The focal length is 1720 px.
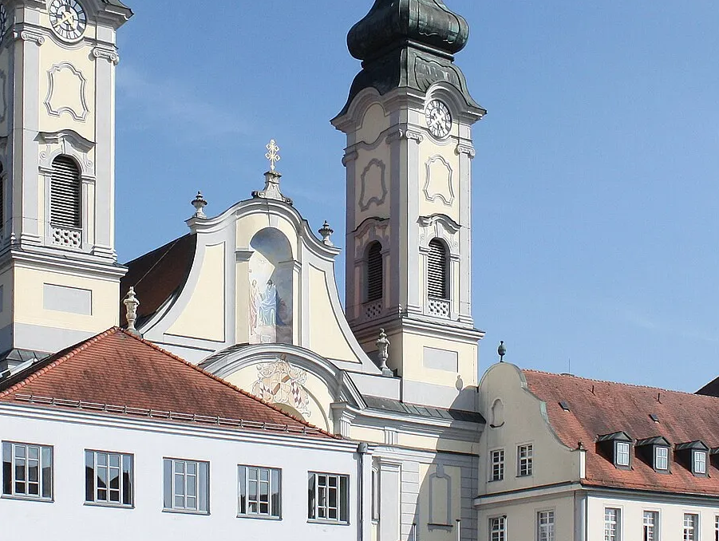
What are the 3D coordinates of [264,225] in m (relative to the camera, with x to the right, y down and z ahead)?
(-2.99, -1.43, 54.42)

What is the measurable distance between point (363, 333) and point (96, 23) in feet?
47.3

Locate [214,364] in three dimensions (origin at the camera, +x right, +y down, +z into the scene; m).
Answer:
(-4.28, 2.75, 51.14)

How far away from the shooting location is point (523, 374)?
57.2 meters

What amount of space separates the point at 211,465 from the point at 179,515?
4.43 ft

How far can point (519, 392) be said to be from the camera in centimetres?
5681

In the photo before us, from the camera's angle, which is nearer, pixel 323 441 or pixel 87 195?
pixel 323 441

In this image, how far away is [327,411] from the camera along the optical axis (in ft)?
178

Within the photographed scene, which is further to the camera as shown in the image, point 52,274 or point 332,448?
point 52,274

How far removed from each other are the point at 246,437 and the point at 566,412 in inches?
794

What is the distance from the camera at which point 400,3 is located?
6007 centimetres

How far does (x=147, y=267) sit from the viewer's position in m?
57.8

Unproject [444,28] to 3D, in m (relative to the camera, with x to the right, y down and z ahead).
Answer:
(2.98, -8.53, 60.39)

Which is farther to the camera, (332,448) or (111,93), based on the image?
(111,93)

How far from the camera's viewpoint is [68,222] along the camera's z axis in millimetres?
51771

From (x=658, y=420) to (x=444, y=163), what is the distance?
1140 centimetres

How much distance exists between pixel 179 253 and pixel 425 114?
10.3 meters

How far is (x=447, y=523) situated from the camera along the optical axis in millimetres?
57302

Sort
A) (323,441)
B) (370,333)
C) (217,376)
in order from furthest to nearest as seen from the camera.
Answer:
(370,333) → (217,376) → (323,441)

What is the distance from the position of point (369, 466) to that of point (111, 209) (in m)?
14.9

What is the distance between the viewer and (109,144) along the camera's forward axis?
52577mm

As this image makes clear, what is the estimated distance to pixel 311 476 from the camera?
39.9 metres

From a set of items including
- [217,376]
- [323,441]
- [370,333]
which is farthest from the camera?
[370,333]
